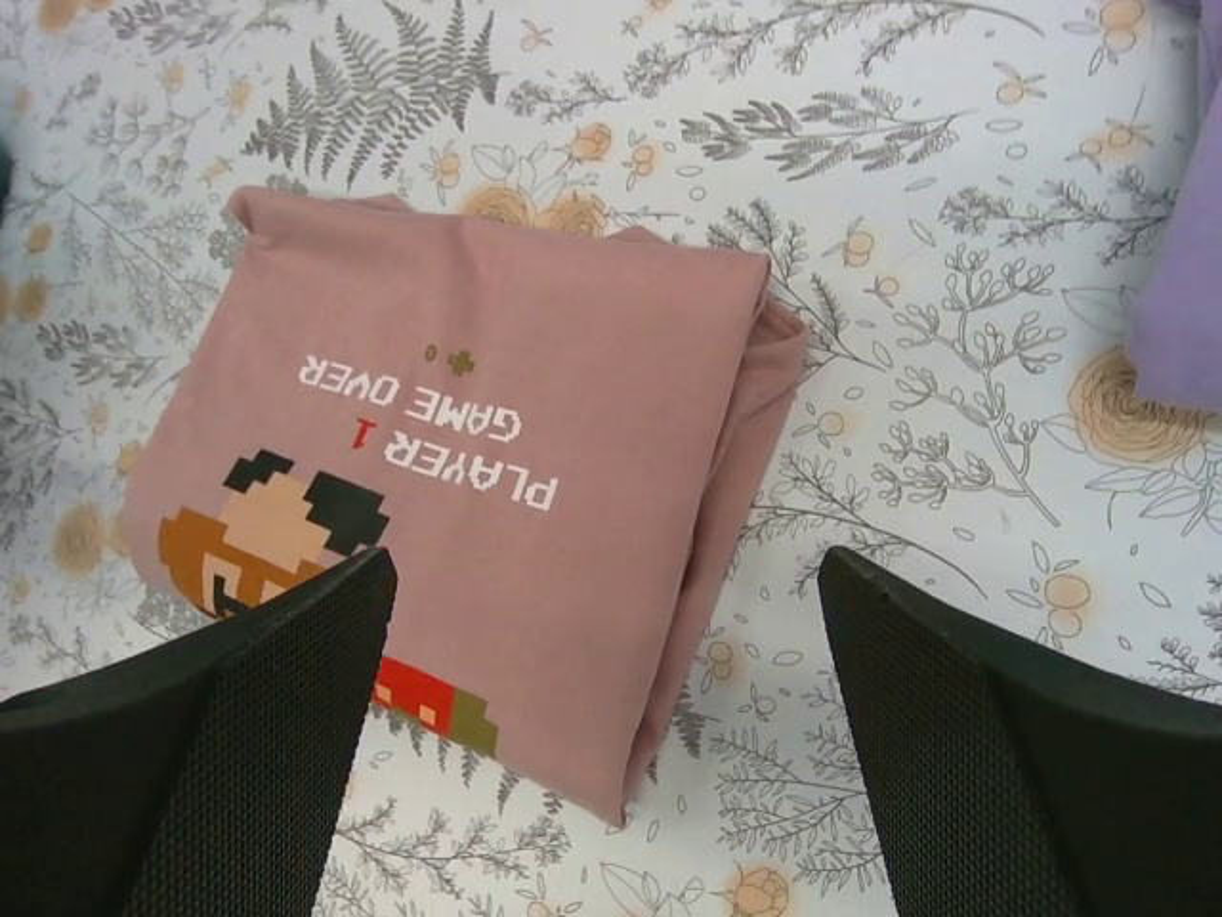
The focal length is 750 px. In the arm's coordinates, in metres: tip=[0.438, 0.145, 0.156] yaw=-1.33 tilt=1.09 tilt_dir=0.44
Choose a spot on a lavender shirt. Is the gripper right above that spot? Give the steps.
Lavender shirt: at (1177, 319)
Spot straight below the gripper: (743, 583)
Gap right in the image ≈ 0.132 m
Gap up in the image ≈ 0.071 m
Image right, in the arm's axes = (cos(yaw), sin(yaw)) = (cos(-1.33), sin(-1.33)) = (0.238, -0.971)
Image up, in the arm's axes = (-sin(yaw), cos(yaw)) = (0.971, 0.238)
Move = gap right · image right + gap up · image up = 0.132 · (0.238, -0.971) + 0.071 · (0.971, 0.238) = (0.100, -0.111) m
New position = tip + move = (0.438, 0.145) + (0.100, -0.111) = (0.538, 0.034) m
Distance to move = √(0.100² + (-0.111)²) = 0.149 m
Lined up (within 0.02 m)? 0.149 ≥ 0.02, so no
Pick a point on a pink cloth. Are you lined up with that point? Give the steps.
Pink cloth: at (537, 411)
Spot straight below the gripper: (743, 583)
Gap right in the image ≈ -0.073 m
Gap up in the image ≈ 0.065 m
Image right, in the arm's axes = (cos(yaw), sin(yaw)) = (cos(-1.33), sin(-1.33)) = (0.238, -0.971)
Image up, in the arm's axes = (-sin(yaw), cos(yaw)) = (0.971, 0.238)
Move = gap right · image right + gap up · image up = -0.073 · (0.238, -0.971) + 0.065 · (0.971, 0.238) = (0.046, 0.086) m
New position = tip + move = (0.438, 0.145) + (0.046, 0.086) = (0.484, 0.231) m
Distance to move = √(0.046² + 0.086²) = 0.098 m
Lined up (within 0.02 m)? 0.098 ≥ 0.02, so no
